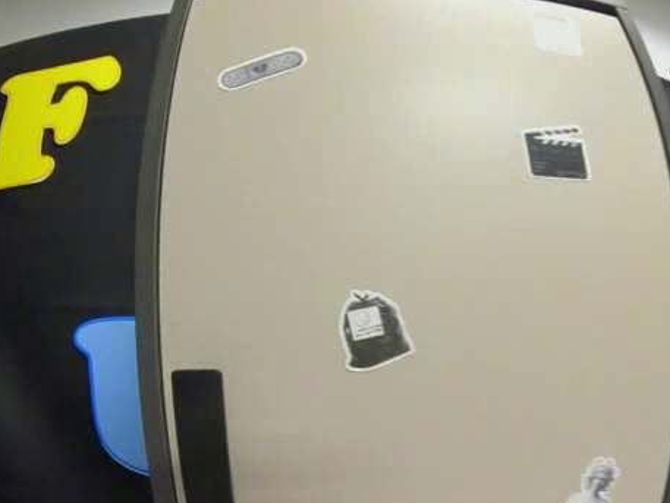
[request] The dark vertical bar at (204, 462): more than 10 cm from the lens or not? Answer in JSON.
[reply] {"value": true}
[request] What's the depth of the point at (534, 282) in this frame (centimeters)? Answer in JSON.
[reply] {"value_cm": 29.7}
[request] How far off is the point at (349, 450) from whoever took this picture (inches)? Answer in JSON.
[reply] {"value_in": 10.9}
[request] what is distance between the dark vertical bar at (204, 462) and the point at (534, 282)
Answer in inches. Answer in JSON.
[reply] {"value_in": 10.1}
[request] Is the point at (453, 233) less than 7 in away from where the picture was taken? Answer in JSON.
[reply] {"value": false}
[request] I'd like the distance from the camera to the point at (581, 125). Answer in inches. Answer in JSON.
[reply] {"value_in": 12.6}
